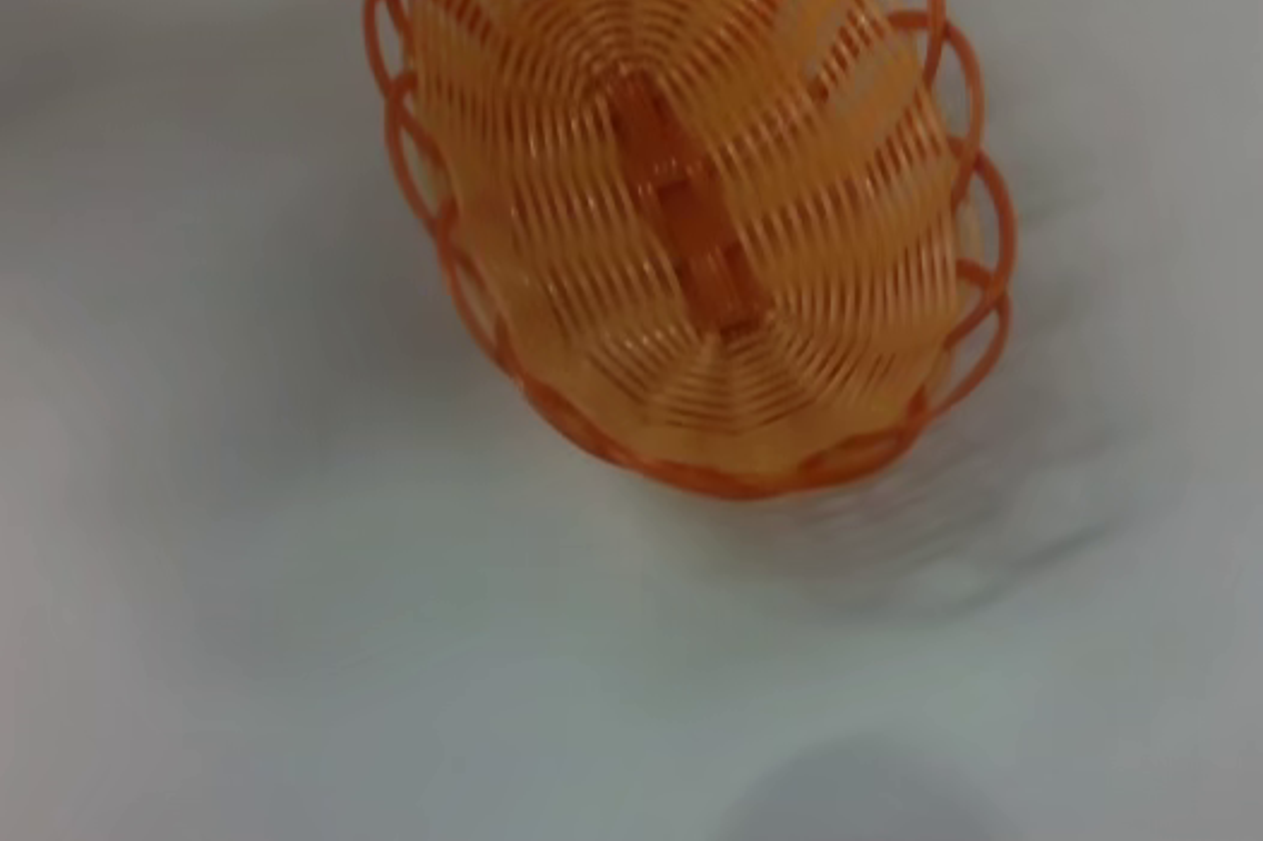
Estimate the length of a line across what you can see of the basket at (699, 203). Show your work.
Real span: about 13.5 cm
Edges: (435, 243), (1014, 243)
Span in pixels = 1014 - 435 = 579 px
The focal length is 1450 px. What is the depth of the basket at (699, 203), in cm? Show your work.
Depth = focal length * real span / span in pixels = 1450 * 13.5 / 579 = 33.8 cm
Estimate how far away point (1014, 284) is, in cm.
34.9
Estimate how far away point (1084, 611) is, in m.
0.321
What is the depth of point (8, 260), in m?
0.351
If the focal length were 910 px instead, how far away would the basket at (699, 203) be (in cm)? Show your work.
Depth = focal length * real span / span in pixels = 910 * 13.5 / 579 = 21.2 cm
